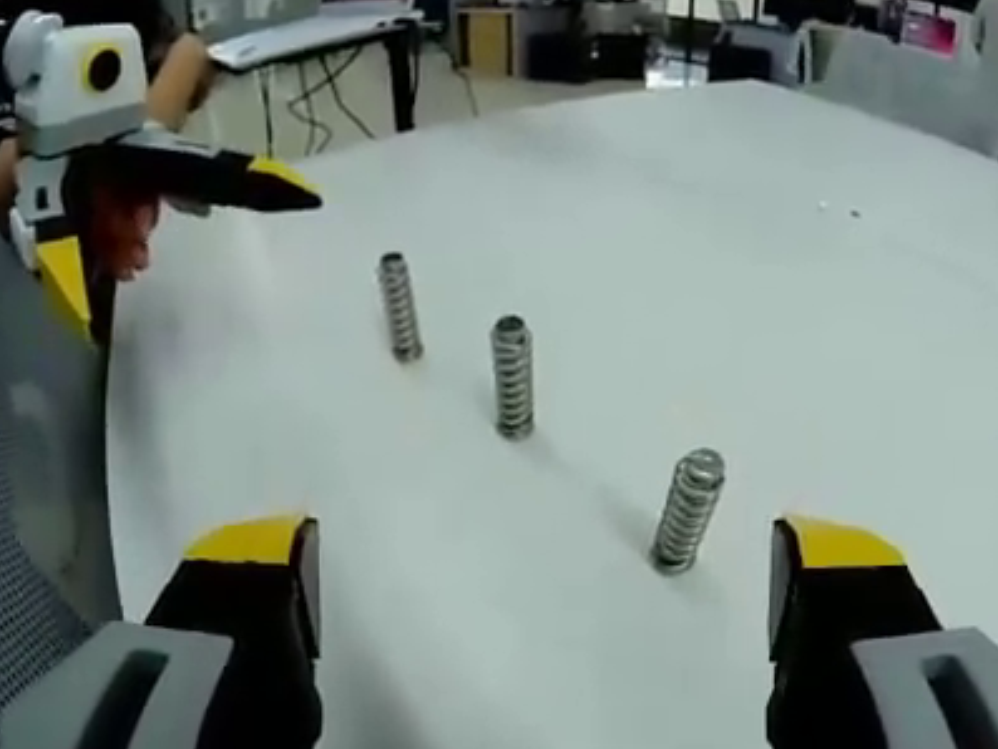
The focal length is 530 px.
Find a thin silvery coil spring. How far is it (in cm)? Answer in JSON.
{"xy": [390, 272], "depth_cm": 26.3}
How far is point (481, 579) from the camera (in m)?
0.169
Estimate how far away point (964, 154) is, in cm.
70.6
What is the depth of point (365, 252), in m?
0.386
